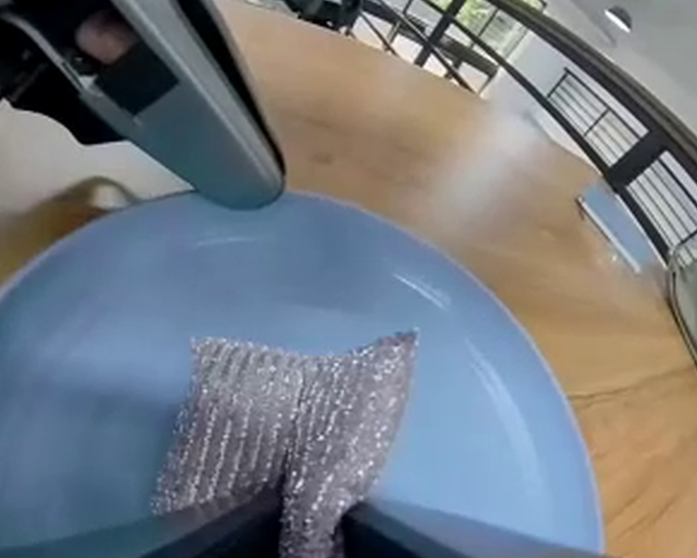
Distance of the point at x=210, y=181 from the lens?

About 4.6 in.

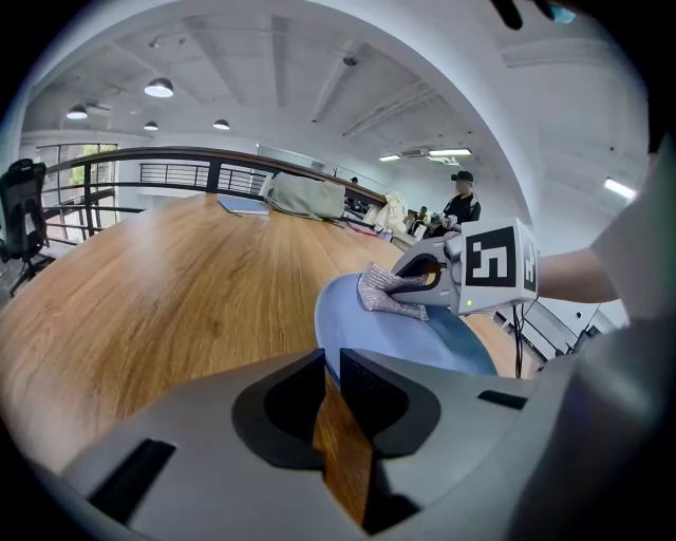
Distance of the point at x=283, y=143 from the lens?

About 162.5 in.

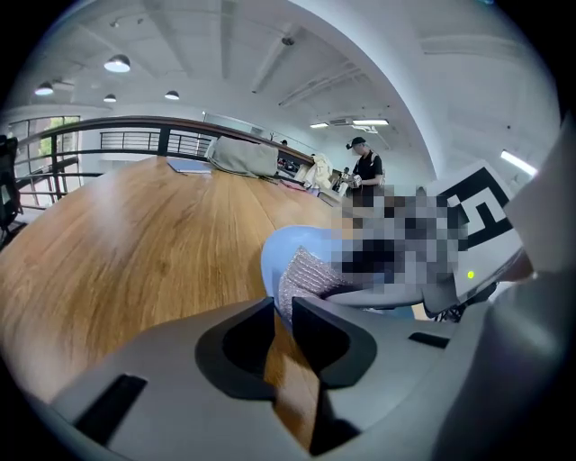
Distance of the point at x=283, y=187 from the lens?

About 28.6 in.

